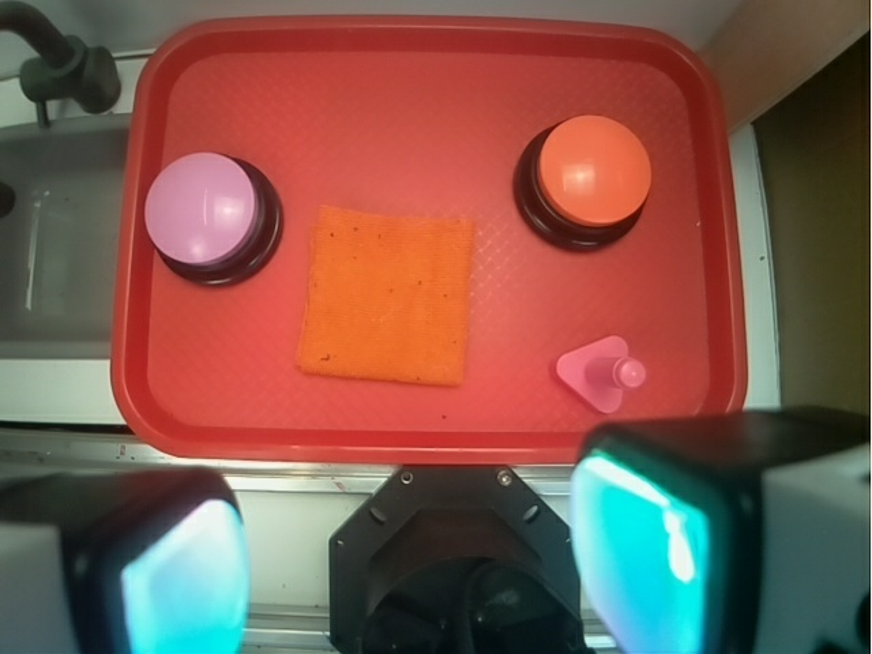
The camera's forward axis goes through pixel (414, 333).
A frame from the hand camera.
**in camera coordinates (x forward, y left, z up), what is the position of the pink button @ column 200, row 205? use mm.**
266, 128, 77

